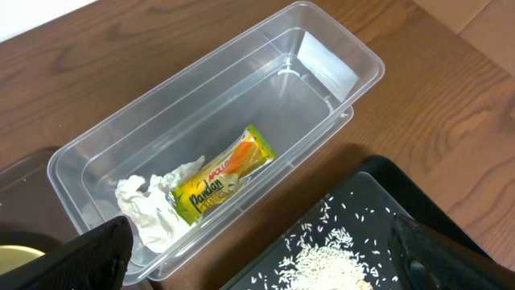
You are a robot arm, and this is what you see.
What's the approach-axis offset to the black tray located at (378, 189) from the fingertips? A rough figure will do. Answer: 20 centimeters.
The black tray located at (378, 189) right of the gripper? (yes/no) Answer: Yes.
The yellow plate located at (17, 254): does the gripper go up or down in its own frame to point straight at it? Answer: Down.
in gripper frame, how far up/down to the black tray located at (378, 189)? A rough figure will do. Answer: Down 11 centimeters.
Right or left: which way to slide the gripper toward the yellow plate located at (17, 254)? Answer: Left.
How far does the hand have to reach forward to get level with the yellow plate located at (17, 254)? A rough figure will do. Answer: 12 centimeters.
